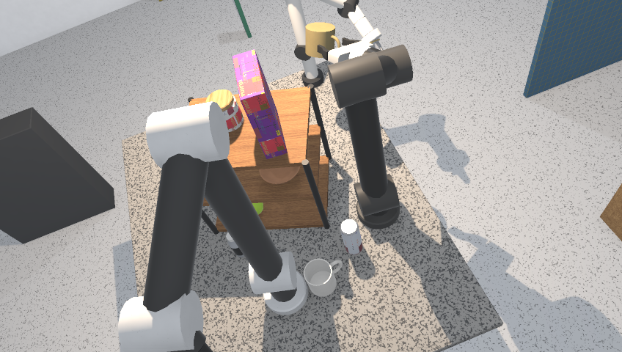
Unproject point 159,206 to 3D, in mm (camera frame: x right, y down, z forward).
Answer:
(-249, 50, 739)

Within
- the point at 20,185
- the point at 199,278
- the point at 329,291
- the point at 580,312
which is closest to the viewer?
the point at 329,291

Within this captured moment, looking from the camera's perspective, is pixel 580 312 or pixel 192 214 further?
pixel 580 312

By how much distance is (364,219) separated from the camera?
1.371 meters

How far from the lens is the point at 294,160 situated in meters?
1.152

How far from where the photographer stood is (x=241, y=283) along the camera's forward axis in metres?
1.367

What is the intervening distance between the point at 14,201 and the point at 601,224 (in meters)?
3.034

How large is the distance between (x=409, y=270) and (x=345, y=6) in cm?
92.8

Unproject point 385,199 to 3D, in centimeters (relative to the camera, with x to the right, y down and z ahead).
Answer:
(21.5, 6.9, 129.5)

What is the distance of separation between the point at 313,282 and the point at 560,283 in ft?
4.361

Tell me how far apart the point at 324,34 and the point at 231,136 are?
1.395ft

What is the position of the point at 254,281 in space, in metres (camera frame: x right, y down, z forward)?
(-0.144, 0.270, 1.151)

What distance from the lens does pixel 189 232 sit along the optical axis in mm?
744

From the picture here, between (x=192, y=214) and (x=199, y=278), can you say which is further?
(x=199, y=278)

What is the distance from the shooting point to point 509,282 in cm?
206.8

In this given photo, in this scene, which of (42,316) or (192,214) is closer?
(192,214)

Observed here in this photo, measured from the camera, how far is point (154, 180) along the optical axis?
1.674 m

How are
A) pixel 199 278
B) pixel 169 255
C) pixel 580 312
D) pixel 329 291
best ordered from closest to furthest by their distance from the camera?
pixel 169 255, pixel 329 291, pixel 199 278, pixel 580 312

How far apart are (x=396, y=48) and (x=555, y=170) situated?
1591 millimetres

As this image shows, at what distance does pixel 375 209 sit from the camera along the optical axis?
4.293 ft

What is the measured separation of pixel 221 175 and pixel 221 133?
0.086 m

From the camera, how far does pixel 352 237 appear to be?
1254mm

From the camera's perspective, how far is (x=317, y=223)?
1417 mm
